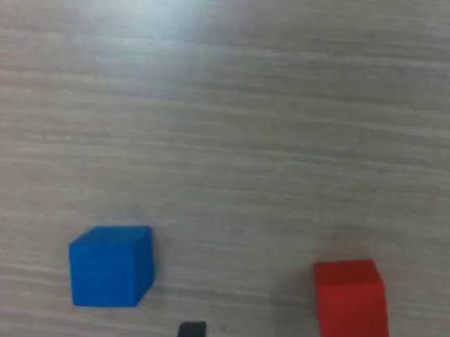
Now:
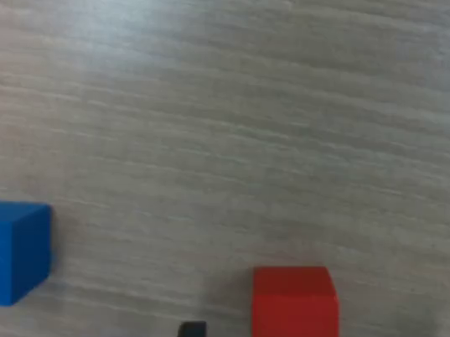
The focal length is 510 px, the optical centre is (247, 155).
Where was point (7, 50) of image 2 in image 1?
[109, 110]
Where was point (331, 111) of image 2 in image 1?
[366, 136]
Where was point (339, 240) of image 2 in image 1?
[380, 237]
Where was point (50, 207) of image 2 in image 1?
[150, 228]
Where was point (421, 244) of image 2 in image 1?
[447, 236]
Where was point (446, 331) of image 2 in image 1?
out of view
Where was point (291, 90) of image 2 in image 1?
[332, 123]
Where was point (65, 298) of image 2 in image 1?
[168, 298]
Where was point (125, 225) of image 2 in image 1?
[209, 237]
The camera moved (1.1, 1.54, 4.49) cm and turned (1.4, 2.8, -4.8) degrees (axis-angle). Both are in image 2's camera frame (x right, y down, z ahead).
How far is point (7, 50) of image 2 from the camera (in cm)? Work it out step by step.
In image 1: (109, 110)
Lens distortion: small
Without the rotation = (109, 110) rotated by (-1.4, -2.8, 4.8) degrees = (86, 109)
Shift in x = 86 - 7 = 79 px
Pixels from centre = 86 - 247 = -161 px
Depth = (focal length * move right - pixels from centre * move ahead) / shift = (510 * 1.1 - (-161) * 4.49) / 79 = (561 - (-722.89)) / 79 = 1283.89 / 79 = 16.3 cm
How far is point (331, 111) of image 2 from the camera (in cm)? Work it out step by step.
In image 1: (366, 136)
Lens distortion: small
Without the rotation = (366, 136) rotated by (-1.4, -2.8, 4.8) degrees = (341, 157)
Shift in y = 157 - 111 = 46 px
Pixels from centre = 157 - 155 = 2 px
Depth = (focal length * move down - pixels from centre * move ahead) / shift = (510 * 1.54 - 2 * 4.49) / 46 = (785.4 - 8.98) / 46 = 776.42 / 46 = 16.9 cm
